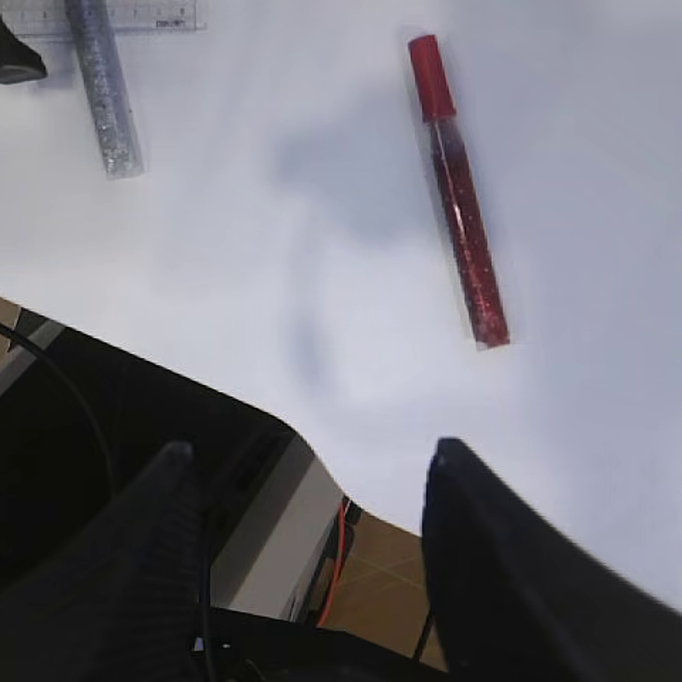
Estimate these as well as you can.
**3 cm of clearance, enough for the red glue pen? (Y/N)**
Y

**Measure the red glue pen for me, longest side. (in centimetres) Roughly is fine.**
approx. 13 cm

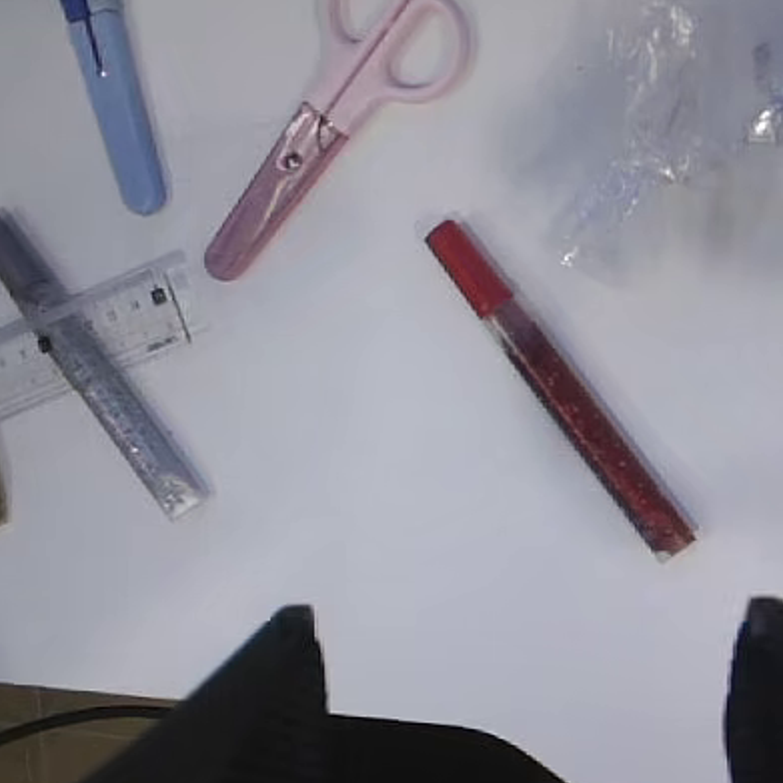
**3 cm of clearance, enough for the red glue? (Y/N)**
Y

**Measure the red glue for me, longest side. (in centimetres) Roughly is fine.**
approx. 13 cm

